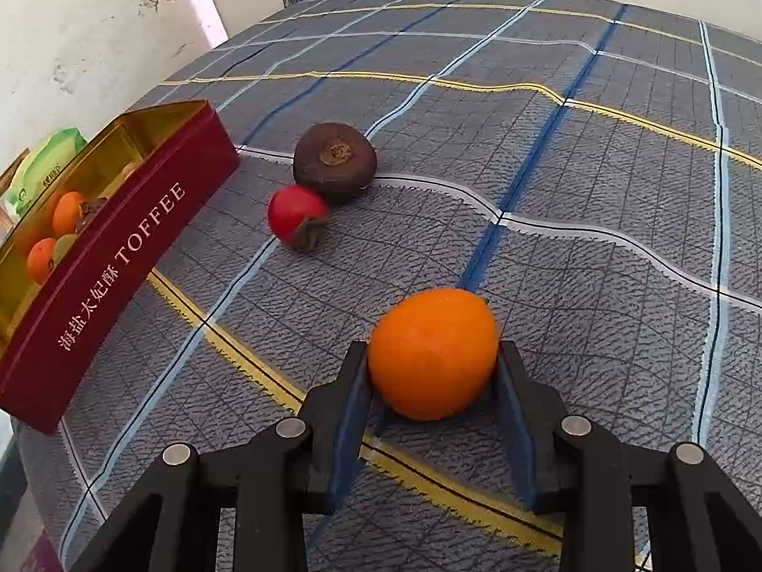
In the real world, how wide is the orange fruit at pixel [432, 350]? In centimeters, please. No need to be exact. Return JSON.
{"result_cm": 4}
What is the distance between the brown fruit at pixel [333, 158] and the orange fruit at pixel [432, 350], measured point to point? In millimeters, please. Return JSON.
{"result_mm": 118}
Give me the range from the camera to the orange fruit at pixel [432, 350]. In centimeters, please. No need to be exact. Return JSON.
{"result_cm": 10}
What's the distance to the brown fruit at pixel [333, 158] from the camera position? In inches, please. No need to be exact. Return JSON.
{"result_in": 7}
